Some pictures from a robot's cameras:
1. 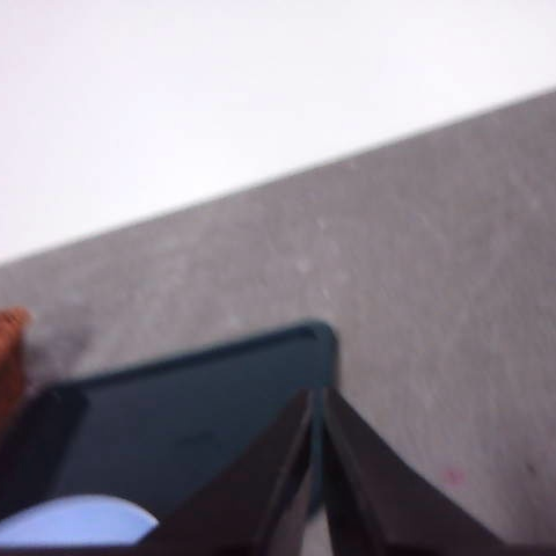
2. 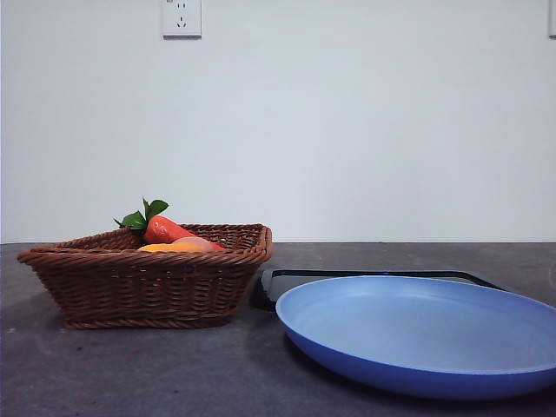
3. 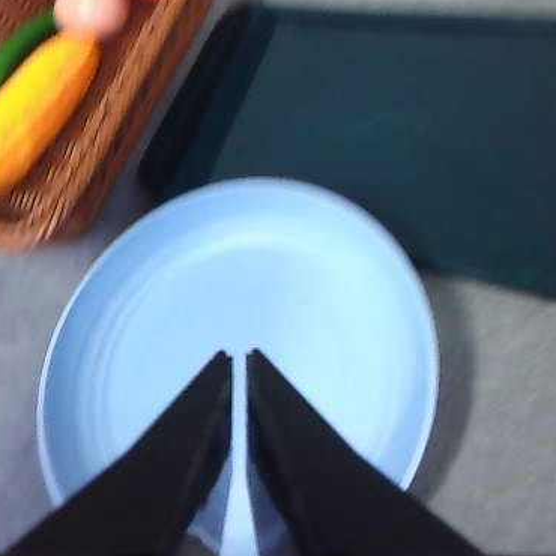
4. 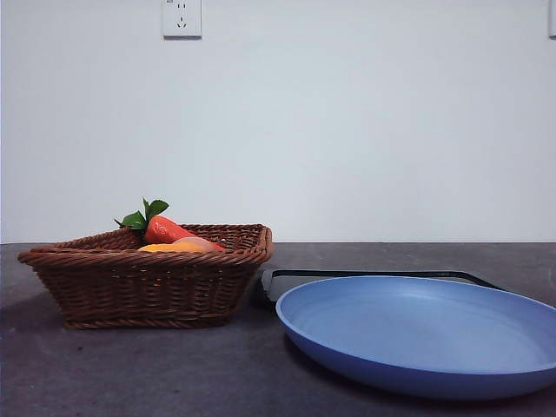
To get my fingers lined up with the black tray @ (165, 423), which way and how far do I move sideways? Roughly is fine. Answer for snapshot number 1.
It comes to 10 cm left.

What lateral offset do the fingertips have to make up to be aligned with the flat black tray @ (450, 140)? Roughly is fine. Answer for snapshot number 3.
It comes to 11 cm right.

